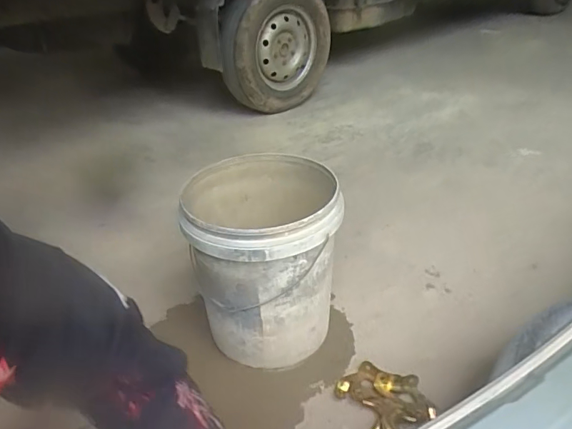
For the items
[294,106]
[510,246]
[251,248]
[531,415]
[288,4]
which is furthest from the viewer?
[294,106]

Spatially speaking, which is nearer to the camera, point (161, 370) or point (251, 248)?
point (161, 370)

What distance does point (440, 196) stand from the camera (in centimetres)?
162.3

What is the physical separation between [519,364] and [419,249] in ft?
2.072

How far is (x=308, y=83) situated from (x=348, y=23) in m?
0.713

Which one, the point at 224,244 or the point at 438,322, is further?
the point at 438,322

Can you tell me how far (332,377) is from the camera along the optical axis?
36.55 inches

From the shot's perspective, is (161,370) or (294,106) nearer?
(161,370)

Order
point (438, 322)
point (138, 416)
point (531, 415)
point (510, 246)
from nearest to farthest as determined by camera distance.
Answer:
point (138, 416) < point (531, 415) < point (438, 322) < point (510, 246)

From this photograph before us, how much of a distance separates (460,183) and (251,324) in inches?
42.83

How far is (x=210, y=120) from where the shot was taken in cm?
223.6

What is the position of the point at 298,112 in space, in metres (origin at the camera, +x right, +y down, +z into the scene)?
(0.066, -0.550, 2.451)

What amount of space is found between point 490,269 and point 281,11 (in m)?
1.534

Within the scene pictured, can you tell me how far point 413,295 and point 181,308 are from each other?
1.857 ft

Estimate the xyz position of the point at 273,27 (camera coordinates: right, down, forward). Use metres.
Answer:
(-0.064, -0.890, 2.153)

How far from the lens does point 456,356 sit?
0.962m

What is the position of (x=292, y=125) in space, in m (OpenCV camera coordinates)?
(0.027, -0.421, 2.144)

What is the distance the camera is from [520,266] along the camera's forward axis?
1.223m

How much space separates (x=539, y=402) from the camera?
0.612m

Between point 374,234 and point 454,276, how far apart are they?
0.300 meters

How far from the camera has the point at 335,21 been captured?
105.59 inches

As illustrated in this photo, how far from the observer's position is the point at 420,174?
174.2cm

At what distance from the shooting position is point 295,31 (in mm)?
2243
